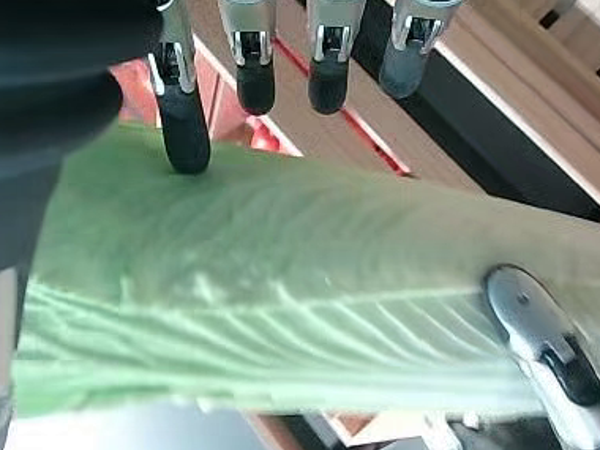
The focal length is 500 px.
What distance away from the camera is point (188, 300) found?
0.112 meters

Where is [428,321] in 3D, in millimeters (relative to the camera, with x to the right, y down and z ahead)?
(35, 26, 136)

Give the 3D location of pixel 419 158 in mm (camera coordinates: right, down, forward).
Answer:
(116, -65, 487)

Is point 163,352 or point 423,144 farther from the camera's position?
point 423,144

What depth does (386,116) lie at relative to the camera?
0.503m

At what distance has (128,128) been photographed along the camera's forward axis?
0.133 meters

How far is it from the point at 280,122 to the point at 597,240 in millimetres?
335

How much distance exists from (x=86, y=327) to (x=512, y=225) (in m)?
0.126

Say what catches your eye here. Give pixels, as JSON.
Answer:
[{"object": "leaf", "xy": [337, 289]}]

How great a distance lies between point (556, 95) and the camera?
0.525 metres

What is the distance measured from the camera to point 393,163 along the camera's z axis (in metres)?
0.480

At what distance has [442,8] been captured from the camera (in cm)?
13.9

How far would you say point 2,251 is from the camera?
0.199ft

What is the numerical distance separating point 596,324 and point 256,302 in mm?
111

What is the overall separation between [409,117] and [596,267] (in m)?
0.373

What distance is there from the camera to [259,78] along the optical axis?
0.165 m

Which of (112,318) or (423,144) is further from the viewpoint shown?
(423,144)

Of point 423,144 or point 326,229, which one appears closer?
point 326,229
